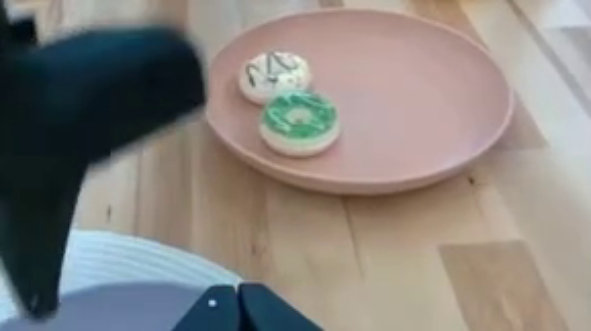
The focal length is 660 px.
**Question:** So how far away from us is pixel (260, 188) in this picture? No need to be exact.
**Answer:** Roughly 40 cm from the viewpoint.

**Question:** What depth does the camera see pixel (569, 299) at? No need to be exact.
**Answer:** Estimated at 35 cm.

**Question:** Is pixel (365, 195) nearer than 60 cm to the camera or not? Reply YES or NO.
**Answer:** YES

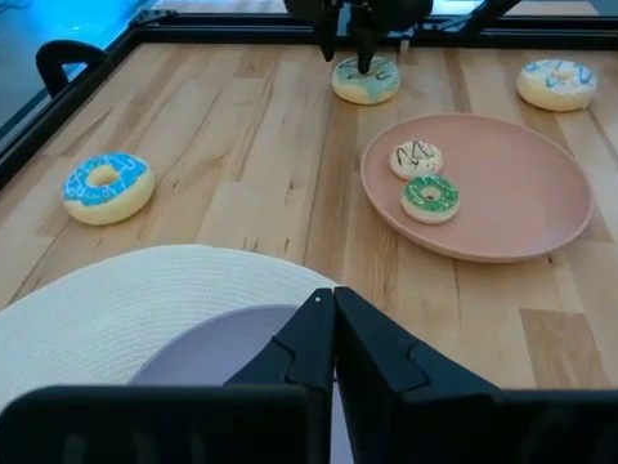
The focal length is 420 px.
**Question:** So how far away from us is pixel (478, 219) in this picture? No need to be exact.
**Answer:** Roughly 36 cm from the viewpoint.

**Question:** What depth does the camera see pixel (156, 112) at? No need to be exact.
**Answer:** Estimated at 51 cm.

**Question:** Is pixel (52, 257) nearer than 70 cm to the camera or not? Reply YES or NO.
**Answer:** YES

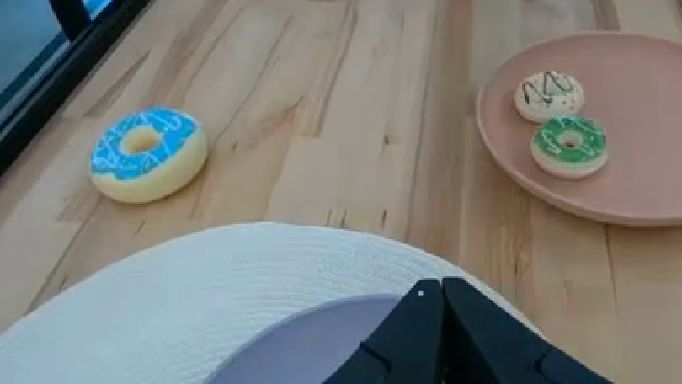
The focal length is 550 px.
**Question:** So how far away from us is pixel (489, 165) in this picture? No need to be exact.
**Answer:** Roughly 37 cm from the viewpoint.

**Question:** What depth does the camera see pixel (152, 236) at? No need to be exact.
**Answer:** Estimated at 38 cm.

**Question:** Is pixel (122, 137) nearer than 18 cm to the camera or not? Reply YES or NO.
**Answer:** NO

